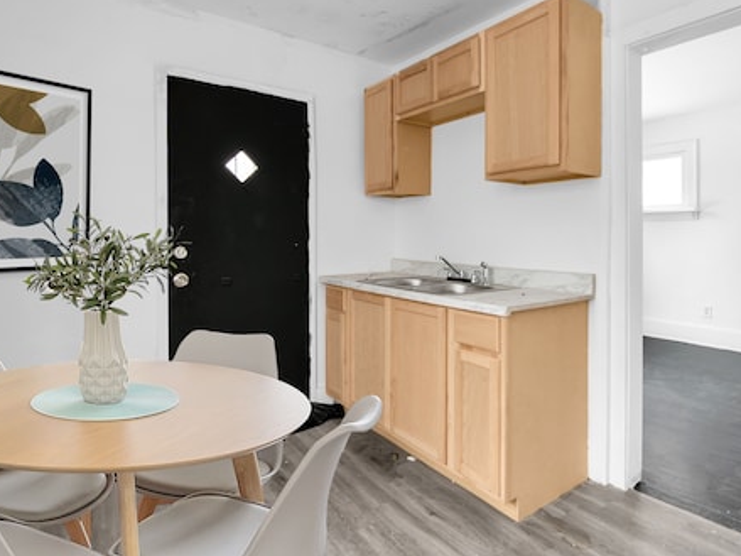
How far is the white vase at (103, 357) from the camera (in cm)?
141.2
